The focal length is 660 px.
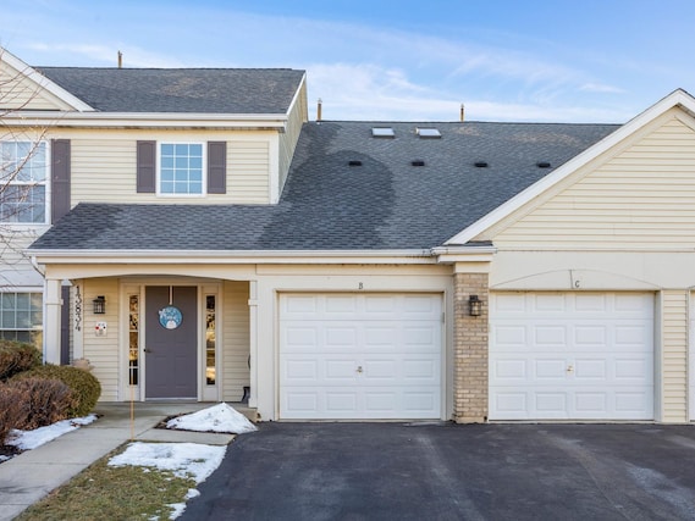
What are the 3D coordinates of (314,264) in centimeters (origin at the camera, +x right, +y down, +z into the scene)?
(-57, 6, 1145)

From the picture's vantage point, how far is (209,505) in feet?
21.3

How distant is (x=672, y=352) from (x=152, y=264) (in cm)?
906

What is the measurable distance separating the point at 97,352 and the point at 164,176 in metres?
3.70

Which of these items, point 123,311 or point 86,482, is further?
point 123,311

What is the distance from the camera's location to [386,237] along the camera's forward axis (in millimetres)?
11738

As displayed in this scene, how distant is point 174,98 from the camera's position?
558 inches

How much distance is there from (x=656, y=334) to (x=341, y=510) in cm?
725

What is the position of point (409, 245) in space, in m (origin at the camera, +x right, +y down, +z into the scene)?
(1.09, -0.26, 11.48)

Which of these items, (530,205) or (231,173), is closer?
(530,205)

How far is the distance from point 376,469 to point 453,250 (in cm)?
420

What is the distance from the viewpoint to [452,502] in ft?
22.1

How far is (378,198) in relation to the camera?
13357 mm

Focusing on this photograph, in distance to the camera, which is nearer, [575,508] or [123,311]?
[575,508]

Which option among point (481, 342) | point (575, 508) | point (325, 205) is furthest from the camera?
point (325, 205)

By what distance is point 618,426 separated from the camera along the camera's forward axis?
35.8ft

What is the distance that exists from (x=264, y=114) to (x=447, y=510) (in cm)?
905

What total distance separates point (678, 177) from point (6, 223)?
12.3 meters

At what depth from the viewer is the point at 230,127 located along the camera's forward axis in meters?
13.2

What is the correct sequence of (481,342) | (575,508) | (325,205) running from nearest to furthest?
(575,508) < (481,342) < (325,205)

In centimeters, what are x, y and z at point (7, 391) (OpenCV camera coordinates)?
(-457, 176, 897)

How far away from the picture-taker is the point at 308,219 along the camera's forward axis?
12.5 meters

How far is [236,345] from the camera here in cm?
1307
